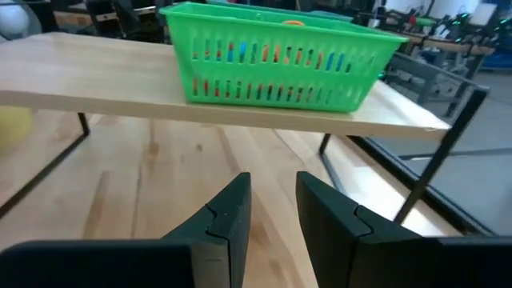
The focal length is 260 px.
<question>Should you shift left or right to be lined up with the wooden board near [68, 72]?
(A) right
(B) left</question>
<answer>B</answer>
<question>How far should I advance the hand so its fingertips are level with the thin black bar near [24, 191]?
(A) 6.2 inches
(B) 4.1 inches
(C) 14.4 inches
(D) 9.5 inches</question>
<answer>A</answer>
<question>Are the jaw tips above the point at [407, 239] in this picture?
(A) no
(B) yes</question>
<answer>B</answer>
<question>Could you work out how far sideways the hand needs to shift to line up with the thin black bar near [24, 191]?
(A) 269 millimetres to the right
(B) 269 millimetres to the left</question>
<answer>B</answer>
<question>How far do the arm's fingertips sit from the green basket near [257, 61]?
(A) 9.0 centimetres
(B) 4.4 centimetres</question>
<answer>A</answer>
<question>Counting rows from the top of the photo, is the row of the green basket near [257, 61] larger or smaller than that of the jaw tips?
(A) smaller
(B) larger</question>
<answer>A</answer>
